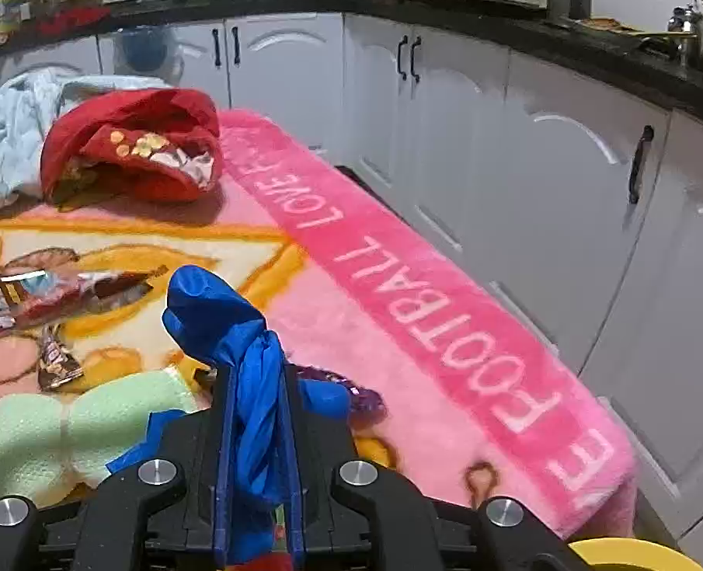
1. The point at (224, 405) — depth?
3.8 inches.
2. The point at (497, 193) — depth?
39.8 inches.
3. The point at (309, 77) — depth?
59.6 inches.
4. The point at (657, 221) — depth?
24.8 inches.
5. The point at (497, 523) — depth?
2.8 inches.
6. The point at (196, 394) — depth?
11.2 inches.
